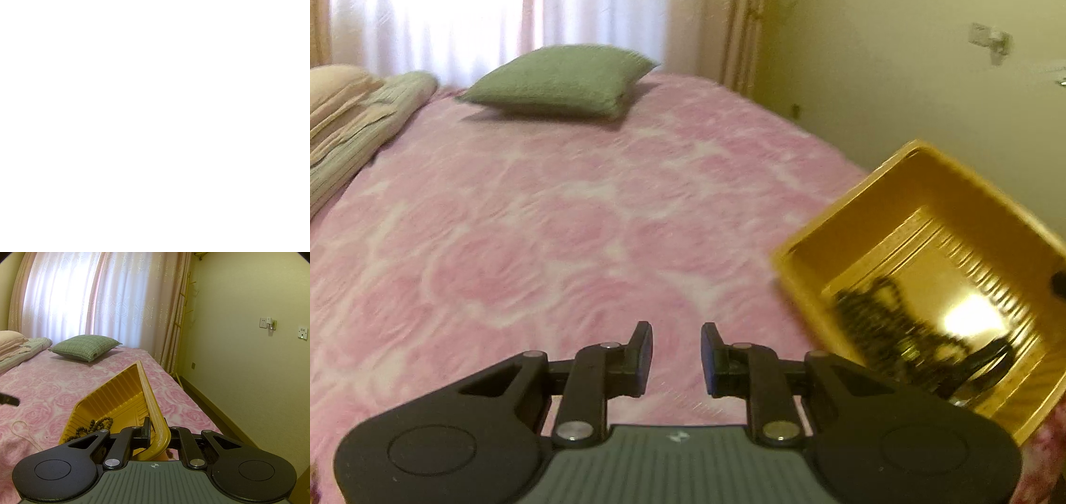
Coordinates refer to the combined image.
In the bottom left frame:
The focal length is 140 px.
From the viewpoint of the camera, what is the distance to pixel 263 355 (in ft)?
3.02

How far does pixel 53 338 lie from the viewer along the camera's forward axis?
1.58m

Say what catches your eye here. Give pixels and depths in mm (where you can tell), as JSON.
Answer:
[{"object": "curtains", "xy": [77, 300], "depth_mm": 1473}, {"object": "wooden rack", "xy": [184, 310], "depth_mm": 1832}, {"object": "yellow ribbed tray", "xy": [116, 395], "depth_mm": 345}, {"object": "pink bedspread", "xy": [48, 388], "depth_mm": 468}, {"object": "white pearl strand", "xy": [31, 436]}, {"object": "green checked pillow", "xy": [85, 347], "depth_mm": 822}]

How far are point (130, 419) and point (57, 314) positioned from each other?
2.05 meters

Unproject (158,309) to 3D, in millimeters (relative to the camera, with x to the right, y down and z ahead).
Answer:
(41, -1044, 1778)

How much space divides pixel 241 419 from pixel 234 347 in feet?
2.30

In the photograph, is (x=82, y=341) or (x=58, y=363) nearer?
(x=58, y=363)

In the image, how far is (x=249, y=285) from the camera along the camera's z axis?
90.0 centimetres

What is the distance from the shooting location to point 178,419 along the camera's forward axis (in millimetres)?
394

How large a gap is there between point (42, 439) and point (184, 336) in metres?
2.14

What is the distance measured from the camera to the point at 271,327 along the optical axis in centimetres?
79.7

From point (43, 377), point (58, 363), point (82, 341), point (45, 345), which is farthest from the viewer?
point (45, 345)

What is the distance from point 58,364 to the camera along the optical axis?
75.5cm

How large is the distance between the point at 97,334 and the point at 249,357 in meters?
1.75

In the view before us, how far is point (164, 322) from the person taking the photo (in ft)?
6.11

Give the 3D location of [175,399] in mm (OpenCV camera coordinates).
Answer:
(71, 47, 500)

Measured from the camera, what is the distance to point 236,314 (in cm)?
115.6

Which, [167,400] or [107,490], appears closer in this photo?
[107,490]
